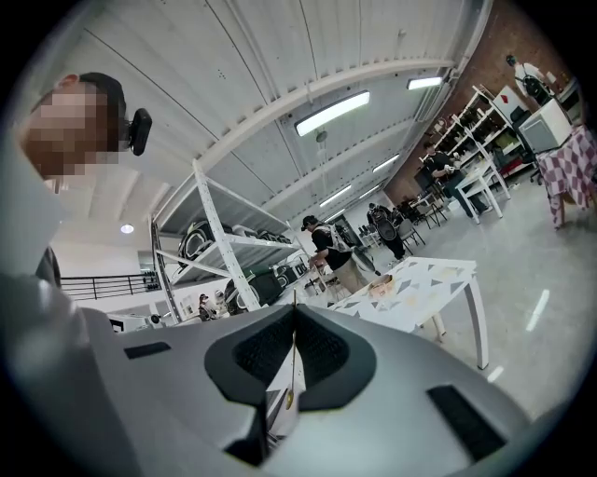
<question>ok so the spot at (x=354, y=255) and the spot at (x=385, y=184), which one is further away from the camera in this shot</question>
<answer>The spot at (x=385, y=184), I'd say.</answer>
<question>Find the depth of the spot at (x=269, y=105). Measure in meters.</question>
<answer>1.31 meters or so.</answer>
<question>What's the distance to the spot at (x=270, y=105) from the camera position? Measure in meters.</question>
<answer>Depth: 1.30 meters.</answer>
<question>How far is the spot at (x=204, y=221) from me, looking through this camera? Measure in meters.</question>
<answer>0.74 meters or so.</answer>
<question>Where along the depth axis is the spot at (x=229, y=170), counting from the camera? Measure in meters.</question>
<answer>Roughly 1.95 meters.</answer>
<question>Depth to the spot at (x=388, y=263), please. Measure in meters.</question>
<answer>Roughly 3.20 meters from the viewpoint.</answer>
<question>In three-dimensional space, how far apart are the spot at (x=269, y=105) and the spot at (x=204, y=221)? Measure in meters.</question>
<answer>I get 1.57 meters.</answer>
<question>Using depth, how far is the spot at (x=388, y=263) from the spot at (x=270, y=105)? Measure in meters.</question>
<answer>About 3.95 meters, straight-line.</answer>
